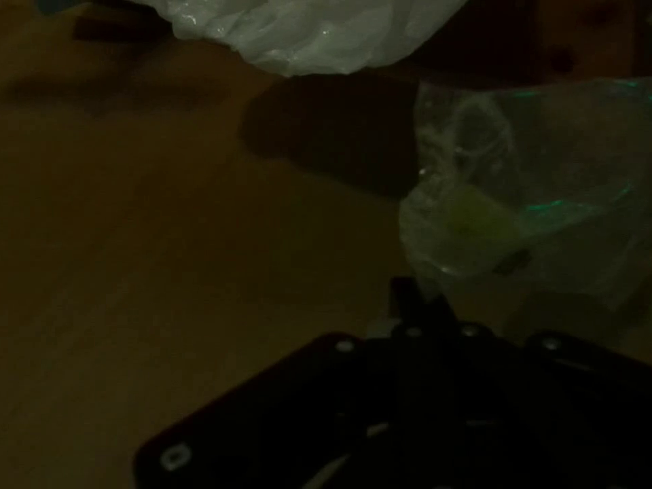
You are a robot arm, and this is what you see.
Question: Which is further into the scene, point (458, 53) or point (155, 176)?
(A) point (155, 176)
(B) point (458, 53)
Answer: (B)

Question: Work out whether point (257, 317) or point (167, 172) is the more distant one.
(A) point (167, 172)
(B) point (257, 317)
Answer: (A)

Question: is point (17, 230) behind point (351, 75) depth-wise
(A) Yes
(B) No
Answer: (B)

Question: the depth at point (291, 257)?
(A) 40.4 centimetres
(B) 86.3 centimetres
Answer: (A)

Question: Report the point-to-point distance between point (167, 172) and point (17, 230).
(A) 13.5 centimetres
(B) 23.7 centimetres
Answer: (A)

Question: Any idea how far point (458, 53) is from point (257, 317)?
(A) 97.1 centimetres
(B) 60.9 centimetres
(C) 38.2 centimetres
Answer: (C)

Question: Please determine how far apart point (155, 176) and point (351, 75) are.
(A) 41.2 centimetres
(B) 24.9 centimetres
Answer: (B)

